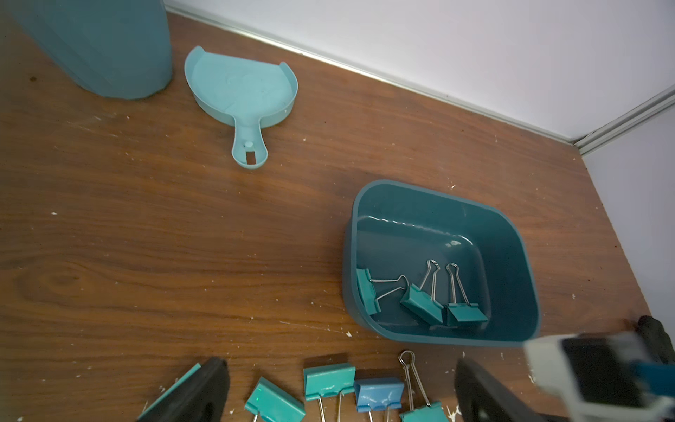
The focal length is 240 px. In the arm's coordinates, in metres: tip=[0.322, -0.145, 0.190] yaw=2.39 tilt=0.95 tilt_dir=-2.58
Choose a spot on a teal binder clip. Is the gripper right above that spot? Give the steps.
Teal binder clip: at (329, 381)
Going straight down, the gripper lands at: (281, 349)
Error right in the image ≈ 0.049 m
Error up in the image ≈ -0.028 m
Image right, in the arm's axes = (cos(yaw), sin(yaw)) = (cos(2.39), sin(2.39)) = (-0.731, 0.683)
Image up, in the arm's axes = (-sin(yaw), cos(yaw)) = (-0.683, -0.731)
Move = error right * image right + error up * image up = 0.049 * (-0.731, 0.683) + (-0.028) * (-0.683, -0.731) = (-0.017, 0.054) m
Target = tip + move = (0.322, -0.145) + (-0.017, 0.054) = (0.305, -0.091) m
Distance to move = sqrt((-0.017)^2 + 0.054^2) = 0.057 m
Lined up (within 0.02 m)? 0.057 >= 0.02, so no
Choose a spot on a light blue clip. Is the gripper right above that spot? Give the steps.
Light blue clip: at (378, 393)
Going straight down, the gripper lands at: (281, 349)
Error right in the image ≈ 0.103 m
Error up in the image ≈ -0.040 m
Image right, in the arm's axes = (cos(yaw), sin(yaw)) = (cos(2.39), sin(2.39)) = (-0.731, 0.683)
Image up, in the arm's axes = (-sin(yaw), cos(yaw)) = (-0.683, -0.731)
Move = error right * image right + error up * image up = 0.103 * (-0.731, 0.683) + (-0.040) * (-0.683, -0.731) = (-0.048, 0.100) m
Target = tip + move = (0.322, -0.145) + (-0.048, 0.100) = (0.274, -0.045) m
Distance to move = sqrt((-0.048)^2 + 0.100^2) = 0.111 m
Lined up (within 0.02 m)? 0.111 >= 0.02, so no
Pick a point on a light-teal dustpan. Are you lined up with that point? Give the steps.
Light-teal dustpan: at (244, 91)
Going straight down, the gripper lands at: (281, 349)
Error right in the image ≈ -0.084 m
Error up in the image ≈ 0.310 m
Image right, in the arm's axes = (cos(yaw), sin(yaw)) = (cos(2.39), sin(2.39)) = (-0.731, 0.683)
Image up, in the arm's axes = (-sin(yaw), cos(yaw)) = (-0.683, -0.731)
Move = error right * image right + error up * image up = -0.084 * (-0.731, 0.683) + 0.310 * (-0.683, -0.731) = (-0.150, -0.284) m
Target = tip + move = (0.322, -0.145) + (-0.150, -0.284) = (0.172, -0.429) m
Distance to move = sqrt((-0.150)^2 + (-0.284)^2) = 0.321 m
Lined up (within 0.02 m)? 0.321 >= 0.02, so no
